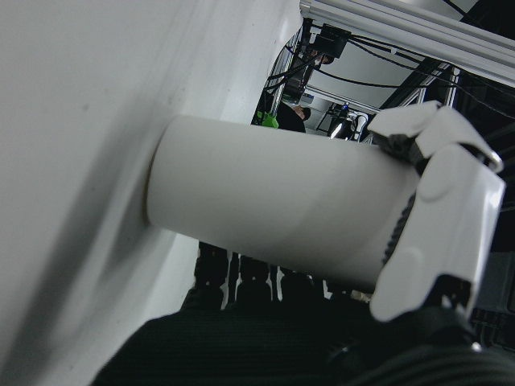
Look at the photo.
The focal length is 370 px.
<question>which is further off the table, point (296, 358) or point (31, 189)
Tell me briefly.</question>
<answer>The one that's higher is point (296, 358).</answer>
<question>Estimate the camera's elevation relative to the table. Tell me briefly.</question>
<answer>The lens's height over the table is 1.8 inches.</answer>
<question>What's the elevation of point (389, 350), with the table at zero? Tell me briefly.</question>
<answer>Relative to the table, the height of point (389, 350) is 3.1 inches.</answer>
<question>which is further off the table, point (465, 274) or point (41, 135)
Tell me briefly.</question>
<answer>The one that's higher is point (465, 274).</answer>
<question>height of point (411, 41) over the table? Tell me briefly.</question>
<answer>Relative to the table, the height of point (411, 41) is 7.6 inches.</answer>
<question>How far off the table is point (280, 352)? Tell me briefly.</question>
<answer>Relative to the table, the height of point (280, 352) is 2.4 inches.</answer>
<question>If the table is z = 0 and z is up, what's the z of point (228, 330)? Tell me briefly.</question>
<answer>Point (228, 330) is 1.9 inches above the table.</answer>
